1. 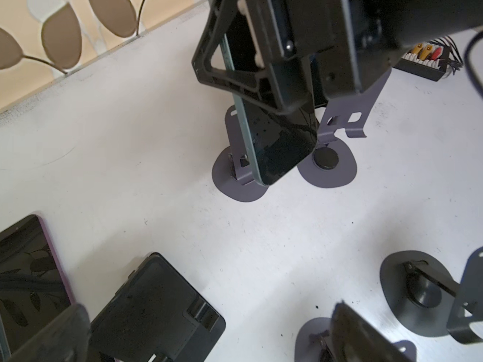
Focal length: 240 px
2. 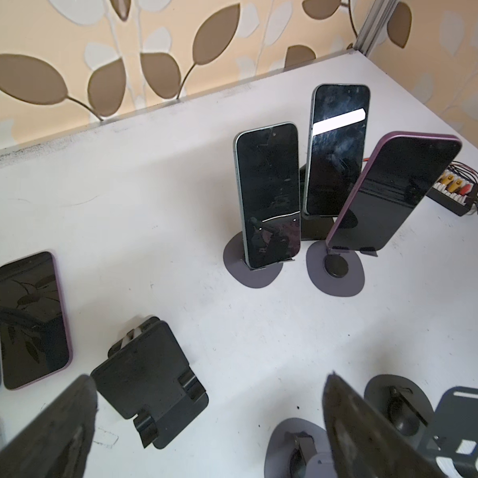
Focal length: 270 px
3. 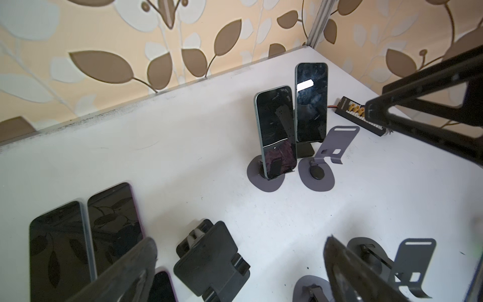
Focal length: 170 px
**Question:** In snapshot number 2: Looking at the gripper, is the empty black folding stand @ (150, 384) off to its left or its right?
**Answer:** left

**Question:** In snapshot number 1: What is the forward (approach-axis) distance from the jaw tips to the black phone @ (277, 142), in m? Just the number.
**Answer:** 0.115

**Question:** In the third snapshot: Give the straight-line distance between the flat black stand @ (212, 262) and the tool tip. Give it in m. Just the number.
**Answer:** 0.137

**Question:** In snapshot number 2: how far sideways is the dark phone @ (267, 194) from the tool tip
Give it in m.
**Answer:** right by 0.062

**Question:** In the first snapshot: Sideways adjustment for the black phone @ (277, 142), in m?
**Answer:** right by 0.052

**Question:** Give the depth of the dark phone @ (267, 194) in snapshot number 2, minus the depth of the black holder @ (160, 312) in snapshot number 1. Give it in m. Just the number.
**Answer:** 0.096

